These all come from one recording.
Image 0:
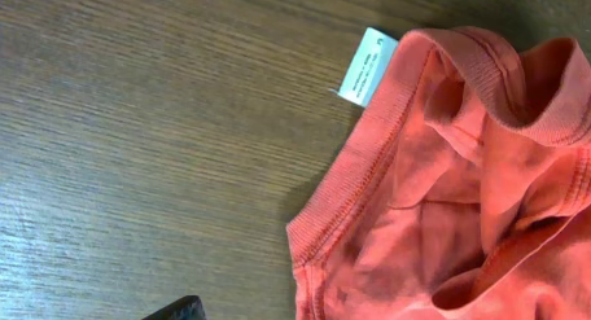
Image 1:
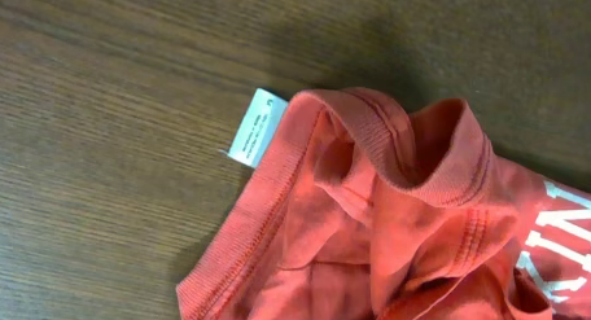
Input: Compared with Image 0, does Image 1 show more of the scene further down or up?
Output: up
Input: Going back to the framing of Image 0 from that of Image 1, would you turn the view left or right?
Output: left
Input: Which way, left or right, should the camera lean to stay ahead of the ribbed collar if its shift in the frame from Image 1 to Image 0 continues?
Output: right
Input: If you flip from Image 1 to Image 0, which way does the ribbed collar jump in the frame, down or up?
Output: up
